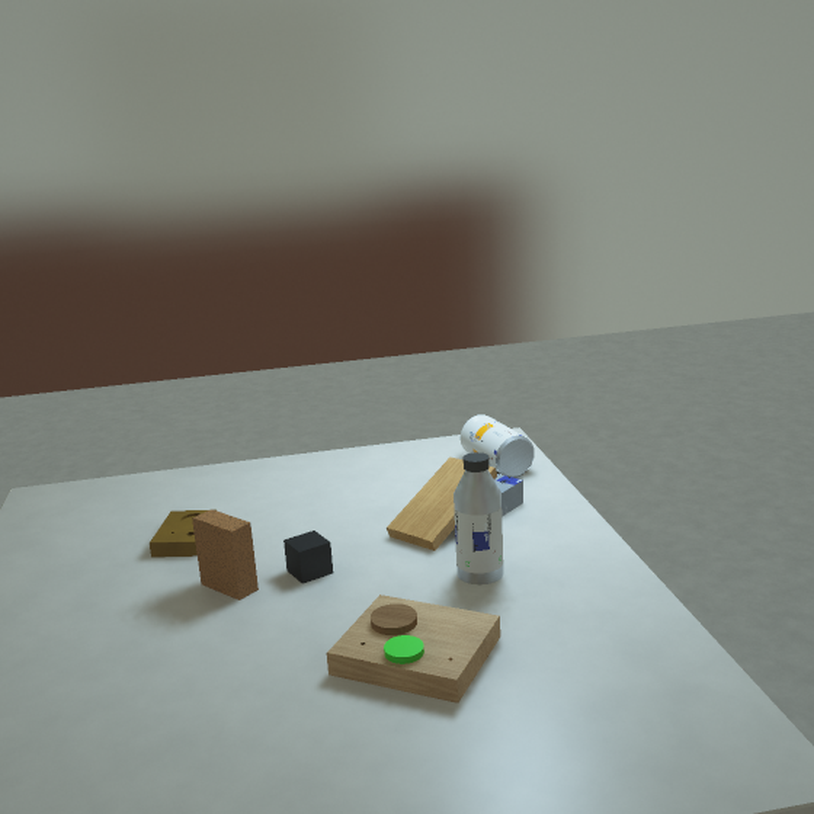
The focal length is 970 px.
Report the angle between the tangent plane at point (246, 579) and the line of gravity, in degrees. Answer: 0
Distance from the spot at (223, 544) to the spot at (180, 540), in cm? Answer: 15.2
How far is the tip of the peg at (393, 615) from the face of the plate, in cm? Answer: 0.8
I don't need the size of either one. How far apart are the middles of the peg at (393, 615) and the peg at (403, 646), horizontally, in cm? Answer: 5.9
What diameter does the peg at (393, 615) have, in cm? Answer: 5.0
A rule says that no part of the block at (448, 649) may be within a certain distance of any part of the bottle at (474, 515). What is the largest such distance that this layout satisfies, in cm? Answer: 9.8
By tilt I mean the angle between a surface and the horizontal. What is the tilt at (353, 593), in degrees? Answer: 0
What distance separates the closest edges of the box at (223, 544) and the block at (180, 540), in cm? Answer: 6.6
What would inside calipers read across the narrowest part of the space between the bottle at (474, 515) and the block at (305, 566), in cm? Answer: 15.2
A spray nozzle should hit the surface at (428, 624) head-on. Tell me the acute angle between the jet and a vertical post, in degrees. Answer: 0
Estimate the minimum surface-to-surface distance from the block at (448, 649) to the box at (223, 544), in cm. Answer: 16.6
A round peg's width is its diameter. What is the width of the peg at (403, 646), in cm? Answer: 4.0
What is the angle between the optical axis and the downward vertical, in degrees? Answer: 72
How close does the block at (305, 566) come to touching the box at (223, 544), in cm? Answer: 4.9
